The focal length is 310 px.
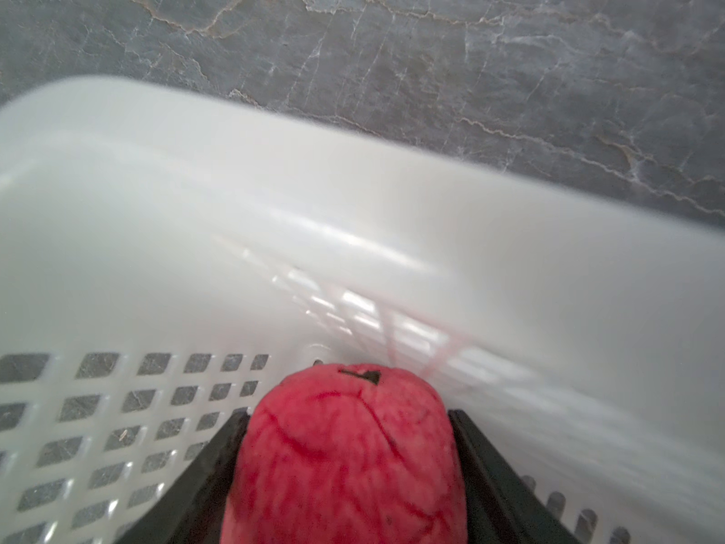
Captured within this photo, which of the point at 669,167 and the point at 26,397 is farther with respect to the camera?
the point at 669,167

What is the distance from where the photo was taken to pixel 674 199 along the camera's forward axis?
118 millimetres

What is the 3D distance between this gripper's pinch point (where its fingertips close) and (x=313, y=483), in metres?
0.033

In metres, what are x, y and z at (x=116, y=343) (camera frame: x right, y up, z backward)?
(-0.061, -0.017, -0.074)

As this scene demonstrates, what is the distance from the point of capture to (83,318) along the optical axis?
65 millimetres

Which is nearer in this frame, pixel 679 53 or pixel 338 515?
pixel 338 515

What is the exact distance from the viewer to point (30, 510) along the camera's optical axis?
71 mm

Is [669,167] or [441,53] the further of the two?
[441,53]

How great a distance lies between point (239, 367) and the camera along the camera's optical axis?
0.370ft

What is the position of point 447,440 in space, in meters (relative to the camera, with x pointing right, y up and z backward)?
(0.020, -0.038, -0.076)

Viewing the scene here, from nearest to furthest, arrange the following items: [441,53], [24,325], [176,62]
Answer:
[24,325] < [441,53] < [176,62]

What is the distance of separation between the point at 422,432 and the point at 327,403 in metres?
0.023

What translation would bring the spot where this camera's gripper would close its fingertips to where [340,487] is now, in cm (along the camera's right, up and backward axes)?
(0.1, 0.6, 3.2)

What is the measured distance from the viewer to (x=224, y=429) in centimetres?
7.5

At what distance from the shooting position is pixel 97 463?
0.080 metres

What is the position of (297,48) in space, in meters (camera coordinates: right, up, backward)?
(-0.037, 0.116, -0.163)

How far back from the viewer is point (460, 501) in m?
0.072

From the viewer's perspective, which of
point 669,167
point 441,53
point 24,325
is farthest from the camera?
point 441,53

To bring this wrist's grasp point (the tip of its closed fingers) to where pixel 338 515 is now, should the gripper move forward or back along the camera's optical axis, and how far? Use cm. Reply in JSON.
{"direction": "back", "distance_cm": 3.4}

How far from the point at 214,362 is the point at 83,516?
0.154 ft

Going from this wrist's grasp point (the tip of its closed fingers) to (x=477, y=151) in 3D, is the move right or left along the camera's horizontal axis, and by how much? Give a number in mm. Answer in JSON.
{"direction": "right", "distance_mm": 56}

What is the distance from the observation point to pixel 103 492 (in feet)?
0.277

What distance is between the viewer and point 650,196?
4.69 inches

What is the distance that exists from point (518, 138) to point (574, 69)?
0.116 ft

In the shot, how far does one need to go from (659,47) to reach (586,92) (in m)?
0.030

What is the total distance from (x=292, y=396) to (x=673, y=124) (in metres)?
0.166

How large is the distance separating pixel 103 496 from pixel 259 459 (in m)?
0.057
